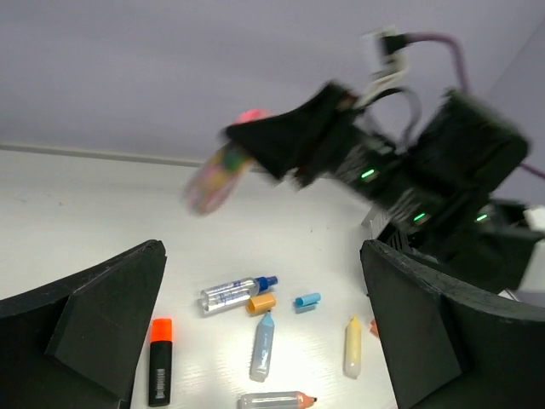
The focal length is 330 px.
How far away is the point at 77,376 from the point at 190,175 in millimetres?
643

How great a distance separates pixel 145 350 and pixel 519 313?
17.37 inches

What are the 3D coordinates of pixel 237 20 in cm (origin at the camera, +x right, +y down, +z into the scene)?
(-6.9, -34.4, 60.4)

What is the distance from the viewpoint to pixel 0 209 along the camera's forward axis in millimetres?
496

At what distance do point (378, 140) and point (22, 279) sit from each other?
0.470 metres

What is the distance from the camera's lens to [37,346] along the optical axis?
0.231ft

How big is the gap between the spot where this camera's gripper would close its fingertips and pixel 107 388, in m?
0.077

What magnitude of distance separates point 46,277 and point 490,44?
3.372ft

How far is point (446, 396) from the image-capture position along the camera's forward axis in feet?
0.266

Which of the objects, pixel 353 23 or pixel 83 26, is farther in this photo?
pixel 353 23

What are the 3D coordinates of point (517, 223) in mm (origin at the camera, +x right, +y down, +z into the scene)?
(209, 12, 284)

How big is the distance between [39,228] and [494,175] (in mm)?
578

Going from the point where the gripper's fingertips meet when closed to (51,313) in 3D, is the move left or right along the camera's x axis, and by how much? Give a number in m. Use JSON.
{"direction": "left", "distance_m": 0.045}

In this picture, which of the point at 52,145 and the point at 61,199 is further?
the point at 52,145

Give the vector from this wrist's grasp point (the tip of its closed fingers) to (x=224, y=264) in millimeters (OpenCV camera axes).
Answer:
(-79, 77, 413)

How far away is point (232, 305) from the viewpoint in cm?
50.5

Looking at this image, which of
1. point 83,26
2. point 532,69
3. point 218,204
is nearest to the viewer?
point 218,204

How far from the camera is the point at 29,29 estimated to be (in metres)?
0.525

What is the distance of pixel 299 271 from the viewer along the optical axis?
1.993 ft

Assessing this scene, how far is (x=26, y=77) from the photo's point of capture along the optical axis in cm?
57.1

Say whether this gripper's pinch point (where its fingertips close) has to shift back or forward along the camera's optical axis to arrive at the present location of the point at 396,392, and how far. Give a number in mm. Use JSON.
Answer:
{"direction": "back", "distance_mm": 38}

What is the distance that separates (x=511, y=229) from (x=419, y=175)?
86 millimetres

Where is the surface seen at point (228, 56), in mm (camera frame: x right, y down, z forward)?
(-90, -297, 645)

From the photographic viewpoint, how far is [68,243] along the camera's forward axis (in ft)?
1.617

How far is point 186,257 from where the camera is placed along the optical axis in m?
0.546

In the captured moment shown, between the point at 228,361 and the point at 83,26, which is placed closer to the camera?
the point at 228,361

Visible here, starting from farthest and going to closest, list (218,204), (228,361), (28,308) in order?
1. (228,361)
2. (218,204)
3. (28,308)
